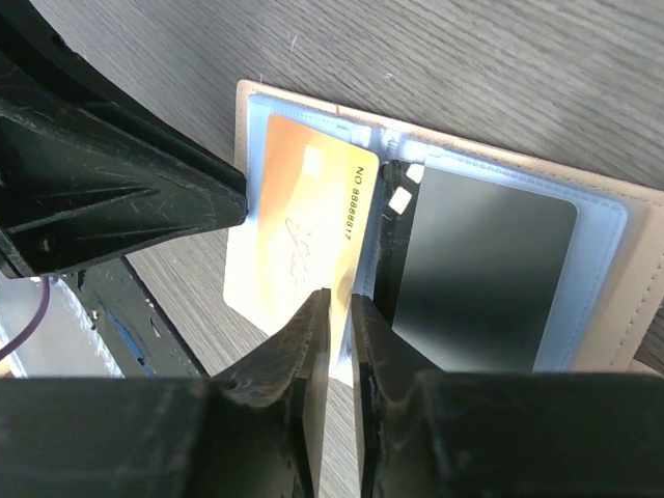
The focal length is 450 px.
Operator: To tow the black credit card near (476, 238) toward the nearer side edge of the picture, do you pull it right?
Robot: yes
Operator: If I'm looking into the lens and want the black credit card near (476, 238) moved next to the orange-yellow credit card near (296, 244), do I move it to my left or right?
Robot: right
